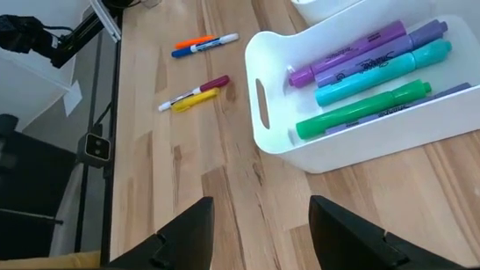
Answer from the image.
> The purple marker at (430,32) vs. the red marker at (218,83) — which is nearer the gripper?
The purple marker.
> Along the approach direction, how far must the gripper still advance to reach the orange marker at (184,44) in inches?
16.5 inches.
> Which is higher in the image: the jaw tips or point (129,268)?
The jaw tips.
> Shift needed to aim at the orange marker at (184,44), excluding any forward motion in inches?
4.0 inches left and 2.6 inches up.
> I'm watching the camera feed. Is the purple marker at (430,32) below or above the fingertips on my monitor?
Above.
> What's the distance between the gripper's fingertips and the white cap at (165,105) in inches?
15.0 inches.
